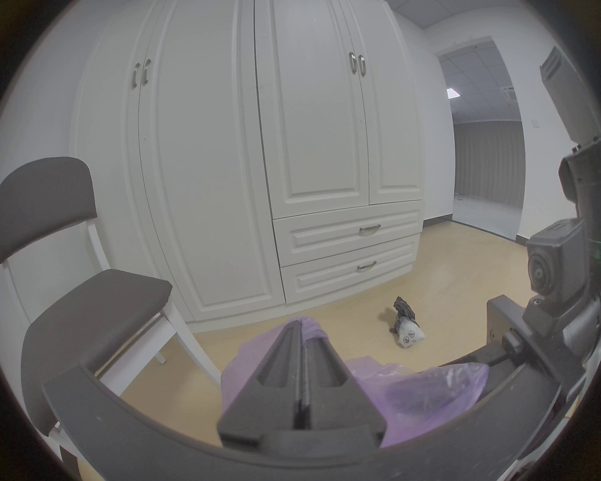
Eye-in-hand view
(1) How distant is pixel [243, 270] from pixel [260, 191], in centimetres? Roughly is fine. Answer in JSON.
Solution: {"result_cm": 29}
(2) From the camera, how far is pixel [243, 270], in centimetres? Roughly is fine. Answer in JSON.
Solution: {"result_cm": 57}
(3) For this image, is the camera closer to pixel [420, 307] or not, when compared with pixel [260, 191]? Answer in JSON.
Solution: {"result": false}
(4) Camera distance of pixel [202, 148], in centimetres? Roughly is fine. Answer in JSON.
Solution: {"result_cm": 40}
(5) If I drew a straight line from pixel [202, 148] to pixel [420, 307], how long would it be, in centimetres? Roughly is fine. Answer in JSON.
Solution: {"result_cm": 106}
